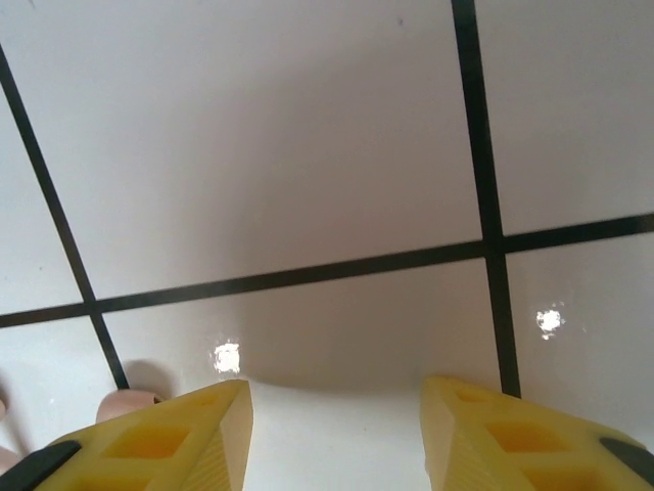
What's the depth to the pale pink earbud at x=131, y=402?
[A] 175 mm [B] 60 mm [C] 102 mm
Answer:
[C]
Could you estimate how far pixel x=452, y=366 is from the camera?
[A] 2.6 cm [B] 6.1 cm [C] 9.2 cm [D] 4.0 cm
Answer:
[C]
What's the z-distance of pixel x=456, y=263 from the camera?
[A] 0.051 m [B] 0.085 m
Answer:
[B]
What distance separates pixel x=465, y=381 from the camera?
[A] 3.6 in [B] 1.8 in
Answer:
[A]
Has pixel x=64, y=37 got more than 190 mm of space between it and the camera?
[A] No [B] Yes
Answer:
[A]
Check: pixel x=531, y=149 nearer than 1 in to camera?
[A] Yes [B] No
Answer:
[B]
